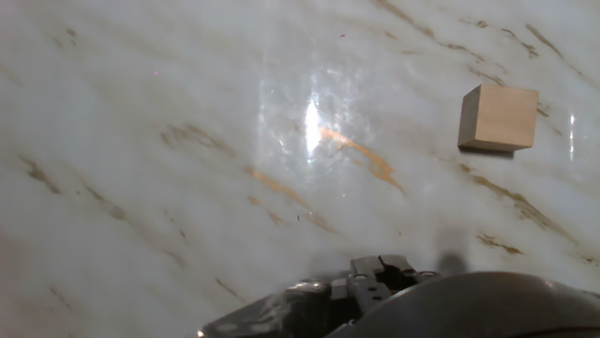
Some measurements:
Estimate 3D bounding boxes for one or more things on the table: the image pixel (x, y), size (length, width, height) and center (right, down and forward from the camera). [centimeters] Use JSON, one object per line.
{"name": "wooden cube", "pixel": [501, 118], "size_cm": [5.4, 5.2, 4.9], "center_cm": [17.7, -4.2, 38.8]}

